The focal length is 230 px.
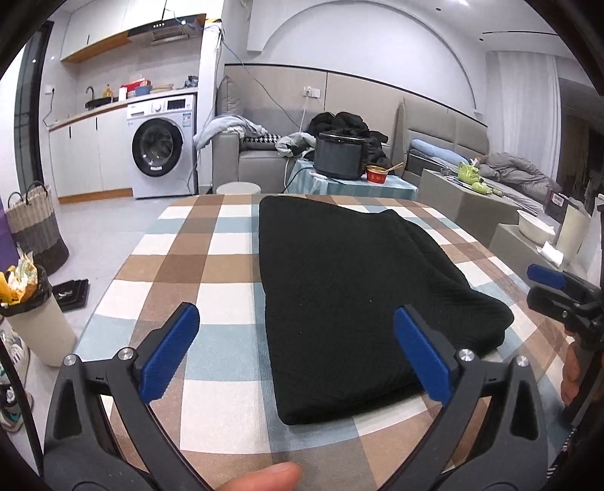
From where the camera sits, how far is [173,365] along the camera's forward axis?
7.4 centimetres

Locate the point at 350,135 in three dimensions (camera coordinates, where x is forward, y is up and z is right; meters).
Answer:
(1.511, 0.742, 0.388)

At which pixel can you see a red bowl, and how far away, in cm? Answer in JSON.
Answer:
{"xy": [377, 174], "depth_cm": 118.0}

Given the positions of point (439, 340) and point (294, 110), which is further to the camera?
point (294, 110)

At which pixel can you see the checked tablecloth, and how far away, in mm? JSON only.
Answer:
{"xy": [211, 264], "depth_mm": 313}

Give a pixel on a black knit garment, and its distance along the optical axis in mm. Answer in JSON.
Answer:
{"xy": [351, 287], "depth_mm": 269}

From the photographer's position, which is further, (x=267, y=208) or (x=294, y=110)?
(x=294, y=110)

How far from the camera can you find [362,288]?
26.8 centimetres

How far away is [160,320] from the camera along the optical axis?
217 mm

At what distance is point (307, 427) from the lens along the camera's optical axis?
0.441 feet

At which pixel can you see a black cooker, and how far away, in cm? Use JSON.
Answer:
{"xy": [339, 155], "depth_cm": 112.8}

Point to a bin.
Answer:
(34, 321)

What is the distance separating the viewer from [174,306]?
23.7 cm

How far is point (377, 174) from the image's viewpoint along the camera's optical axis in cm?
118.0

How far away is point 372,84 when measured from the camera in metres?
2.38

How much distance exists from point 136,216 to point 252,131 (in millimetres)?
1175

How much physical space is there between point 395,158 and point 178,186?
108.44 inches

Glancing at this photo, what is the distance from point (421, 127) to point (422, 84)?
699mm

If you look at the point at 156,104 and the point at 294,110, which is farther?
the point at 294,110

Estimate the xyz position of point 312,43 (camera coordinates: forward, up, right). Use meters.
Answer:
(2.016, 2.309, 0.195)

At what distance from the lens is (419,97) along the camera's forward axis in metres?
2.50

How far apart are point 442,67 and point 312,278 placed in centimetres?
406.9

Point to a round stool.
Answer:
(237, 188)
